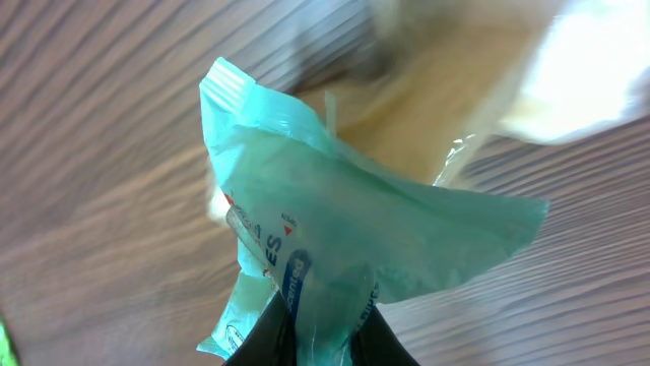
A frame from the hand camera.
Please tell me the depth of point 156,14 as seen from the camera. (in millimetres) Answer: about 151 millimetres
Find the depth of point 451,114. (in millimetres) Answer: about 152 millimetres
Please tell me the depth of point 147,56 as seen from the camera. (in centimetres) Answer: about 16.0 centimetres
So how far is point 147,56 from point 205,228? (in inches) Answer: about 3.9 inches
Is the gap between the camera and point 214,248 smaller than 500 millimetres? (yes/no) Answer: yes
